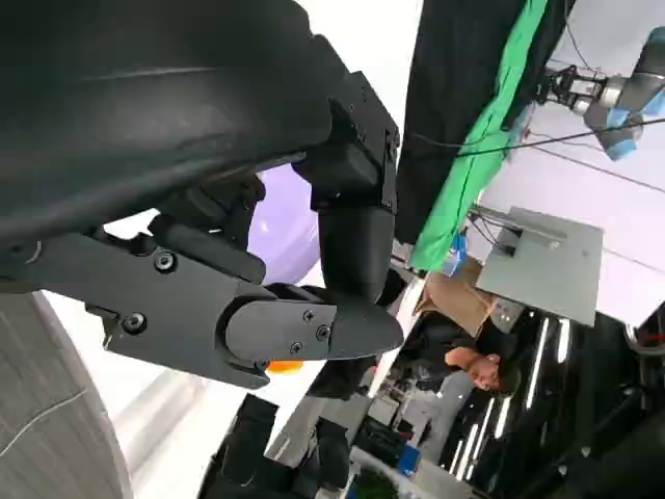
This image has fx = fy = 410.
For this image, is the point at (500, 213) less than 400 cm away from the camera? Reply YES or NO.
YES
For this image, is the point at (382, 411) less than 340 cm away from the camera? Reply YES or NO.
NO
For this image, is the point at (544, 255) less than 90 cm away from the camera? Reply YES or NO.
NO
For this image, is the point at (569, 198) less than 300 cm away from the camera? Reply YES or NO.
YES
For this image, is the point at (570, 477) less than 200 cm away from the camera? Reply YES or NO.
NO
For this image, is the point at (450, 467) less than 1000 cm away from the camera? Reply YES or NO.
YES
